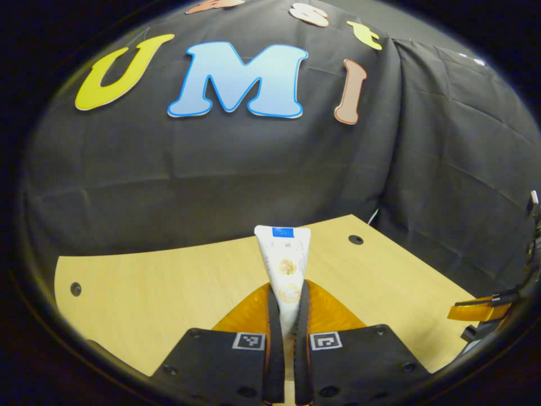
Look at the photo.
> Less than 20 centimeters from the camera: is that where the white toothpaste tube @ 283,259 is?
Yes.
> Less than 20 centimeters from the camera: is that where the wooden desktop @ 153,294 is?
No.
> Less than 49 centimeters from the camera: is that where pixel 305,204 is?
No.
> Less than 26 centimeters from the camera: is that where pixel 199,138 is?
No.
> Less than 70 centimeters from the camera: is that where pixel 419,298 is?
Yes.
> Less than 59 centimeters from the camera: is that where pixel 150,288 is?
Yes.
